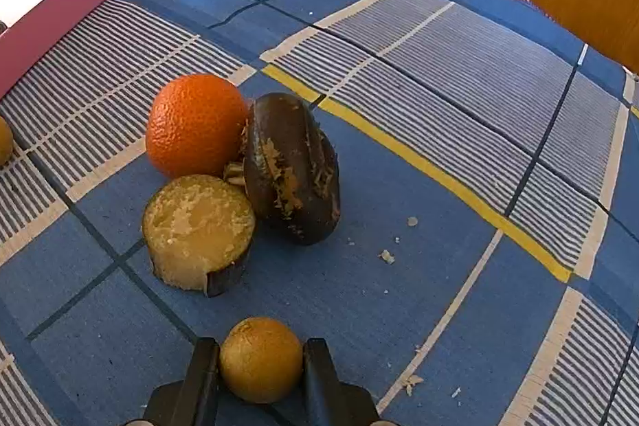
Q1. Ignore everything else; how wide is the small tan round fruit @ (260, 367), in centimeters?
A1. ~2.3 centimeters

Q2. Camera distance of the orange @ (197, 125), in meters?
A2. ~0.133 meters

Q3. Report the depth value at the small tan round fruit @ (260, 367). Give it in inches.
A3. ~4.2 inches

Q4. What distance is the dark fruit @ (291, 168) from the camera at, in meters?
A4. ~0.115 meters

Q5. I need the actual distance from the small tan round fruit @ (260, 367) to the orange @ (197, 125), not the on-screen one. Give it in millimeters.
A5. ~78 millimeters

